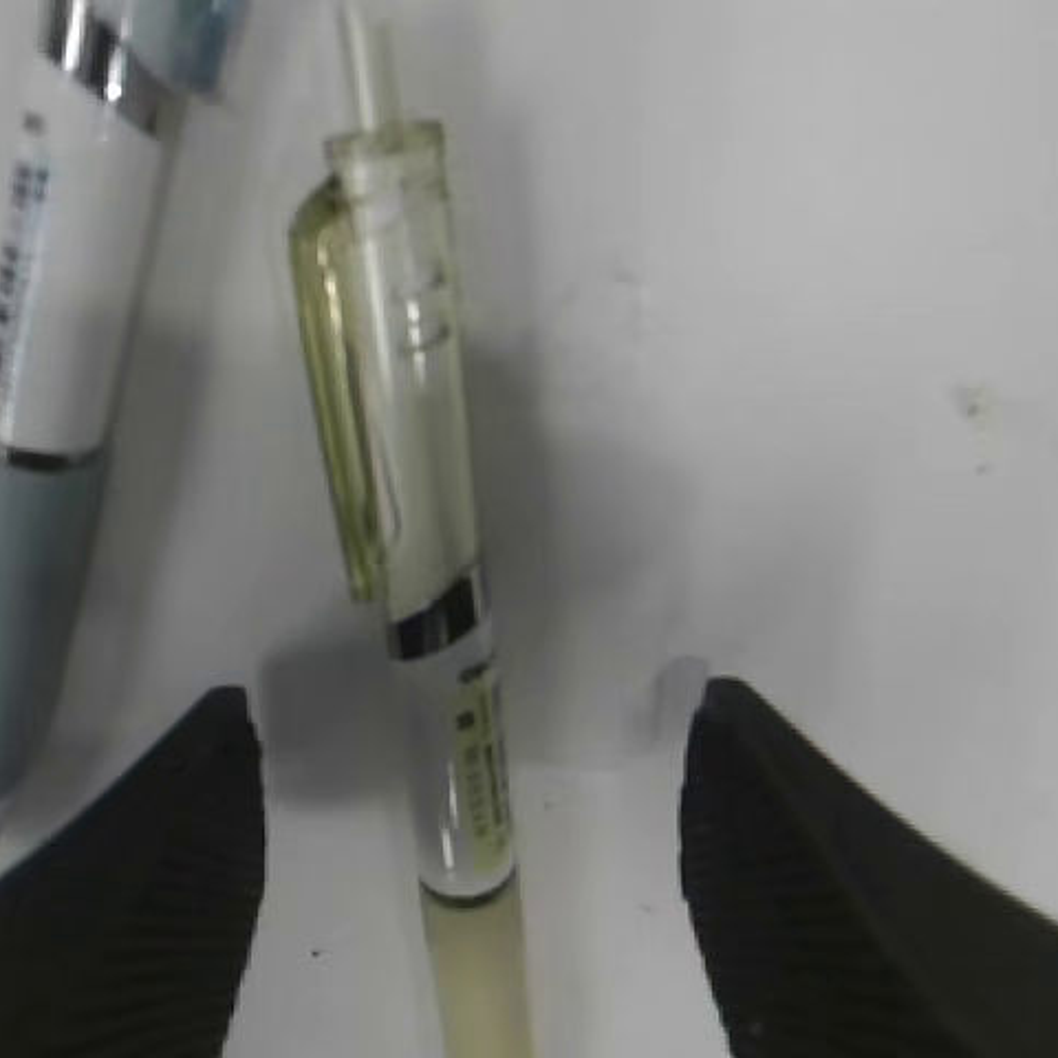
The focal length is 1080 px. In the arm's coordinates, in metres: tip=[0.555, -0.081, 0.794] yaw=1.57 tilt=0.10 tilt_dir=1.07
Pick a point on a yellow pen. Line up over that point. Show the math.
Yellow pen: pixel (430, 664)
Where the gripper would land: (468, 714)
Offset right in the picture ≈ -0.005 m
Offset up in the picture ≈ 0.013 m
Picture right, in the arm's axes = (cos(yaw), sin(yaw)) = (cos(1.57), sin(1.57)) = (0.001, 1.000)
Picture up, in the arm's axes = (-sin(yaw), cos(yaw)) = (-1.000, 0.001)
Move = offset right · picture right + offset up · picture up = -0.005 · (0.001, 1.000) + 0.013 · (-1.000, 0.001) = (-0.013, -0.005) m
Goal = tip + move = (0.555, -0.081) + (-0.013, -0.005) = (0.542, -0.086) m
Length of the move = √((-0.013)² + (-0.005)²) = 0.014 m
Lined up to begin with (within 0.02 m)? 0.014 < 0.02, so yes
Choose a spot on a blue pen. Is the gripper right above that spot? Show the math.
Blue pen: pixel (34, 444)
Where the gripper would land: (468, 714)
Offset right in the picture ≈ -0.040 m
Offset up in the picture ≈ 0.036 m
Picture right, in the arm's axes = (cos(yaw), sin(yaw)) = (cos(1.57), sin(1.57)) = (0.001, 1.000)
Picture up, in the arm's axes = (-sin(yaw), cos(yaw)) = (-1.000, 0.001)
Move = offset right · picture right + offset up · picture up = -0.040 · (0.001, 1.000) + 0.036 · (-1.000, 0.001) = (-0.036, -0.040) m
Goal = tip + move = (0.555, -0.081) + (-0.036, -0.040) = (0.519, -0.121) m
Length of the move = √((-0.036)² + (-0.040)²) = 0.054 m
Lined up (within 0.02 m)? 0.054 ≥ 0.02, so no
